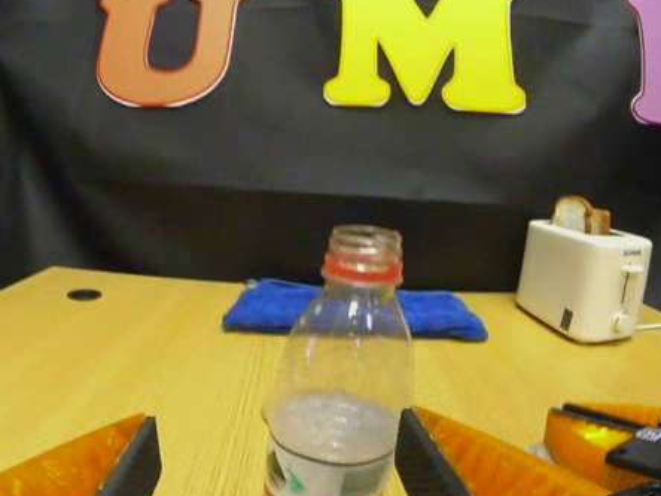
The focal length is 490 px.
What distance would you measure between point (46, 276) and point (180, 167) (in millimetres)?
316

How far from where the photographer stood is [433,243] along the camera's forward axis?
75.2cm

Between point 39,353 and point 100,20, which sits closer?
point 39,353

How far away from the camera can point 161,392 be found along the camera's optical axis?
0.401 m

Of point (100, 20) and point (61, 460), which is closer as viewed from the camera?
point (61, 460)

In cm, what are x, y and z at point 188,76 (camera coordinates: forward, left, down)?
(71.0, 23.0, -32.0)

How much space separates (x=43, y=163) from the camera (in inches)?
29.11

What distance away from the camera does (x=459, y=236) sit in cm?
75.0

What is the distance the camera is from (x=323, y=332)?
0.172m

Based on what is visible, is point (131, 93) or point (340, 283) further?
point (131, 93)

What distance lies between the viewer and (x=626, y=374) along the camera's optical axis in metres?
0.448

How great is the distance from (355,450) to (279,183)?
0.602 metres

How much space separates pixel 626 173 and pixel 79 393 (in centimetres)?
88.8

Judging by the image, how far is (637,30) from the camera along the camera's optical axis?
65.9cm

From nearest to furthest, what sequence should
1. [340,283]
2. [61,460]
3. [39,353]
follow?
[61,460], [340,283], [39,353]

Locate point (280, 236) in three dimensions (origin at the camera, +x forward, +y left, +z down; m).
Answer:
(0.752, 0.079, -0.021)

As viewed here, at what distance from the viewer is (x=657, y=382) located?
42.1 cm

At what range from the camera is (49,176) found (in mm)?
745

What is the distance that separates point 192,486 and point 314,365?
0.615 feet

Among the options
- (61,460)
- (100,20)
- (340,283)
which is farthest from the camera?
(100,20)

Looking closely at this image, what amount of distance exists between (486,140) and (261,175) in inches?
14.38

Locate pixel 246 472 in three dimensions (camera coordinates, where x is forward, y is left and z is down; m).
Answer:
(0.296, 0.055, 0.180)

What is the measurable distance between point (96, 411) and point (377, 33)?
27.44 inches
